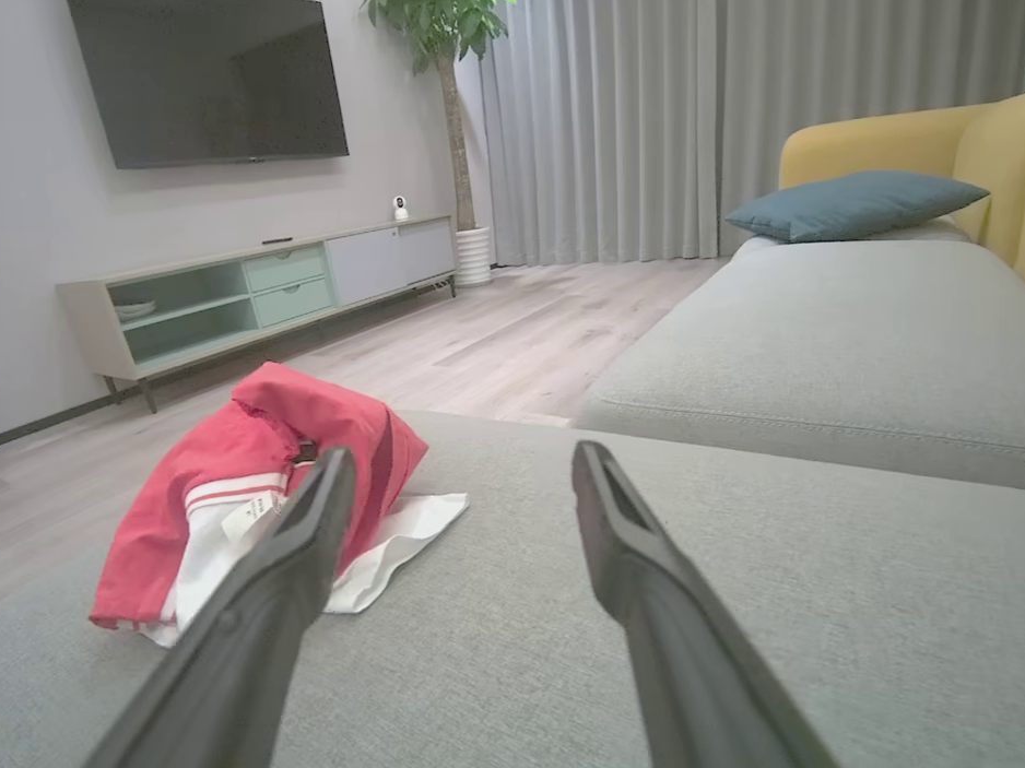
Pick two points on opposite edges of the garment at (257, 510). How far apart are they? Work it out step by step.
True span ~ 19.4 cm
Endpoints: (139, 629), (371, 397)
Span in pixels = sqrt((371 - 139)**2 + (629 - 397)**2) = 328 px
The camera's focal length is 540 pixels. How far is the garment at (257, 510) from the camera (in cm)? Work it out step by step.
Depth = focal length * true span / span in pixels = 540 * 19.4 / 328 = 31.9 cm
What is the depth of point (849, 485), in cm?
35.1
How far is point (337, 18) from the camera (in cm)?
281.8
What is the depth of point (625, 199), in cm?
358.3
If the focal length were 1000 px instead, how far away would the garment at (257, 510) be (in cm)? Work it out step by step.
Depth = focal length * true span / span in pixels = 1000 * 19.4 / 328 = 59.1 cm
